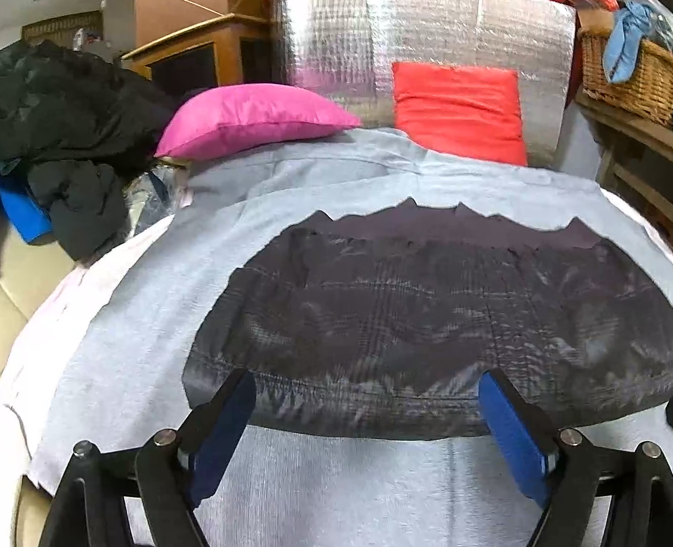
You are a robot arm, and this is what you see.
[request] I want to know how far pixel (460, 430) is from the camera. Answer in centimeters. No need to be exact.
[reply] That's 19 cm.
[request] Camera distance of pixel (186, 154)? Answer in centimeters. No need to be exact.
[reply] I'd say 53 cm.
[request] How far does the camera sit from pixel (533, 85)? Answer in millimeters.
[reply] 758 mm, roughly.
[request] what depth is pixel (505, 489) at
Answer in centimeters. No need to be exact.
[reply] It's about 17 cm away.
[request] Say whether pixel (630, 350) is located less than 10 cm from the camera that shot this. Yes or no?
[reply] no
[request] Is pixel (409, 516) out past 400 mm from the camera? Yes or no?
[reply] no
